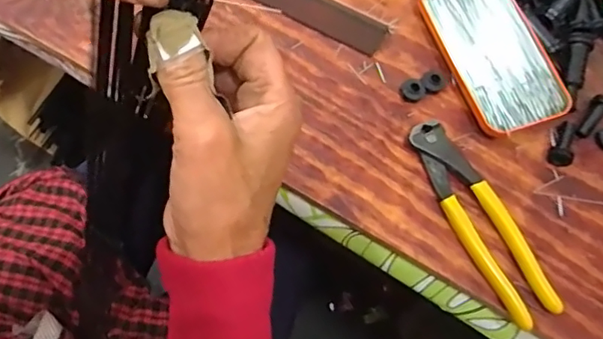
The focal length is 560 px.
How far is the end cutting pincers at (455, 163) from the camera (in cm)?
42.9
